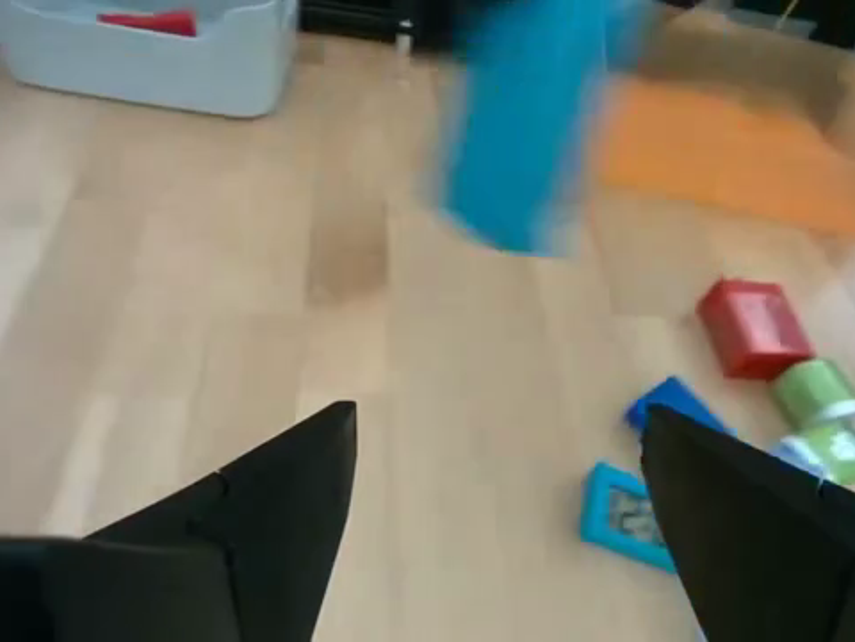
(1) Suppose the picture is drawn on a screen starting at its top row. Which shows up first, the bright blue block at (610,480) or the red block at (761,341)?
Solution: the red block
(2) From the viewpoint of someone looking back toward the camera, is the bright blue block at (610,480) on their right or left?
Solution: left
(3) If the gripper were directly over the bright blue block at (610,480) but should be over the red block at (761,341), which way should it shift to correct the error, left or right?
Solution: right
